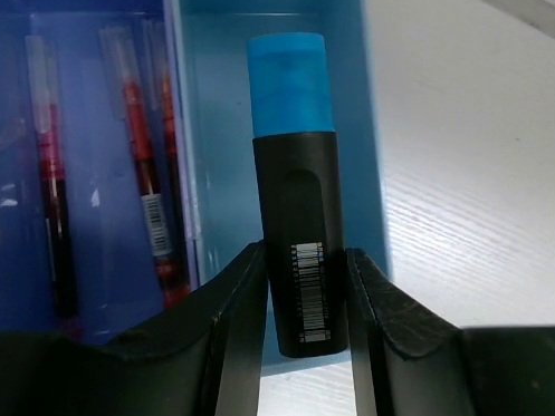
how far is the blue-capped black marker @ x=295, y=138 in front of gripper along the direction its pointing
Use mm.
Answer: 14 millimeters
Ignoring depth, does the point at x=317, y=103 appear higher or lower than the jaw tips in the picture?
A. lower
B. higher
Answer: B
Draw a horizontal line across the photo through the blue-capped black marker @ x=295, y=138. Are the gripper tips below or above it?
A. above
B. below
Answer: B
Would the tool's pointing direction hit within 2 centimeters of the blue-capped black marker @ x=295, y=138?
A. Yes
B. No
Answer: B
